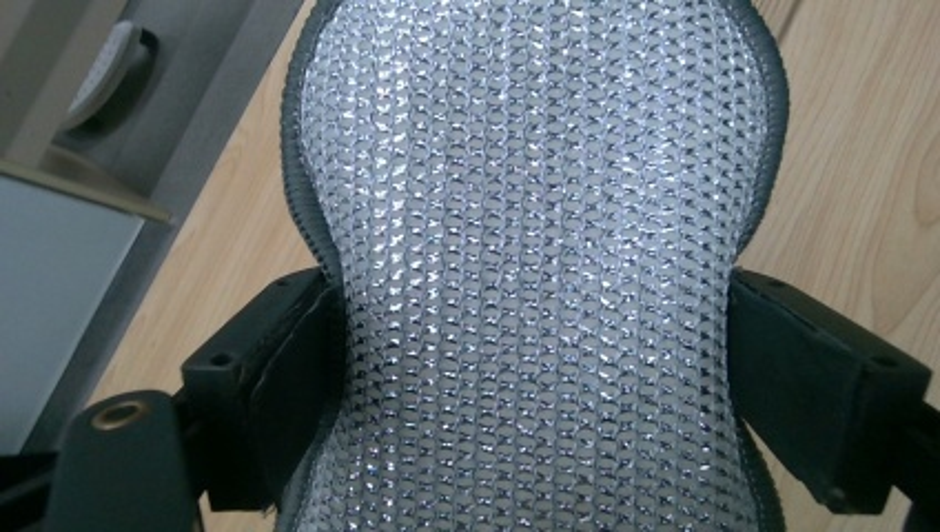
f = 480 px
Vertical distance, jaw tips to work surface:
17 cm
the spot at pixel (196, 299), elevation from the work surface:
0 cm
